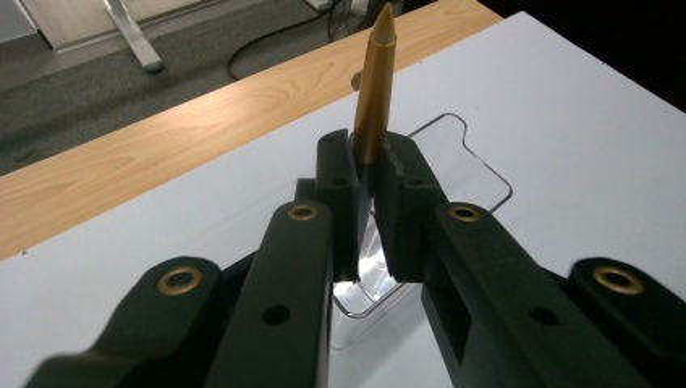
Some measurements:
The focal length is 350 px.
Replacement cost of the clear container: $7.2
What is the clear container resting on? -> A flat white surface
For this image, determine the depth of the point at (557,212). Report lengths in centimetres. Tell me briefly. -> I'd say 30.3 cm.
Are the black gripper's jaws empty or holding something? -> Holding something
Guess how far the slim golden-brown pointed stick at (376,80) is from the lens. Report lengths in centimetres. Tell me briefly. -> The camera is 9.3 cm from the slim golden-brown pointed stick at (376,80).
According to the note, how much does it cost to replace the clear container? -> $7.2
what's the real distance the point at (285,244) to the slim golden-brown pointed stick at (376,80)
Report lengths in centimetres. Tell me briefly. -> About 5.1 cm, straight-line.
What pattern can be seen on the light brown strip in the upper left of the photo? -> The light brown strip has a wood-grain pattern.
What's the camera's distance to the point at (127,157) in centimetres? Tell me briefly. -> It's 32.5 cm away.
